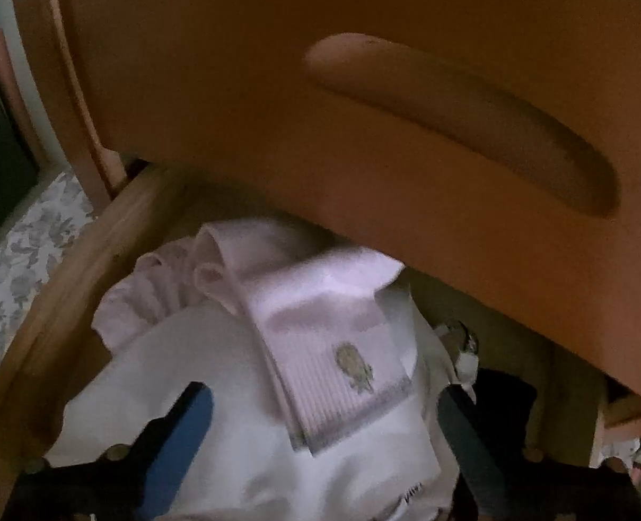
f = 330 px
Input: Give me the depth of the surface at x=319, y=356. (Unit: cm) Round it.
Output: Around 14cm
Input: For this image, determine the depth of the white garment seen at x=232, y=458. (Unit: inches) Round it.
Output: Around 5in
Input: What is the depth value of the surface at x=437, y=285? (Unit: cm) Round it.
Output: Around 25cm
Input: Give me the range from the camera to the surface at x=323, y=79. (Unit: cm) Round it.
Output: Around 9cm
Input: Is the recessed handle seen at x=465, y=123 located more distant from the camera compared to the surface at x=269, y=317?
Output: No
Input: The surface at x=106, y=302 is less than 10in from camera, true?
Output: Yes
